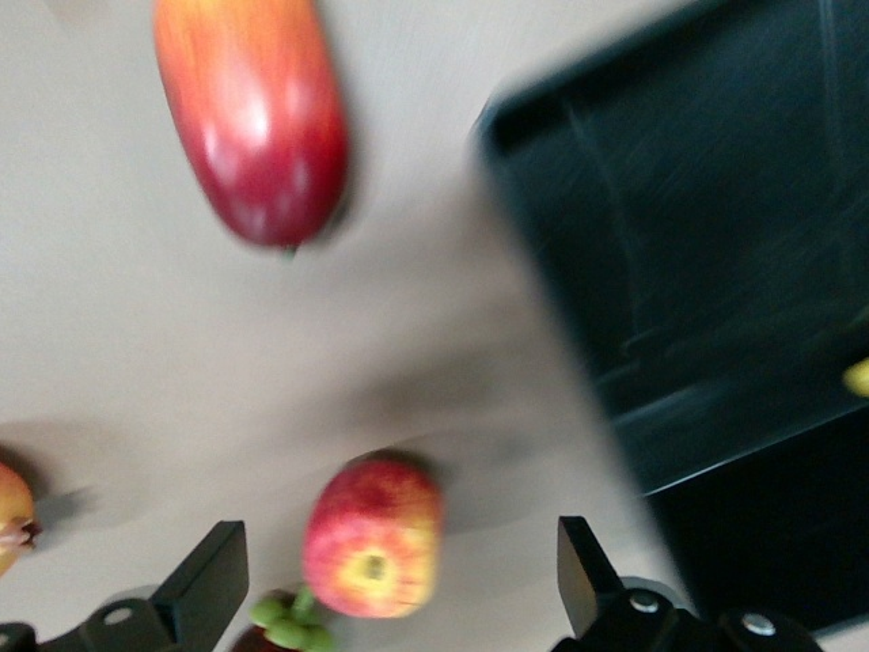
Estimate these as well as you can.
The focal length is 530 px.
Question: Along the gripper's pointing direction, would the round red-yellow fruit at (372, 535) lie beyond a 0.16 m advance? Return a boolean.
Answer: false

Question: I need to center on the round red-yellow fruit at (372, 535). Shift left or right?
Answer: I'm going with left.

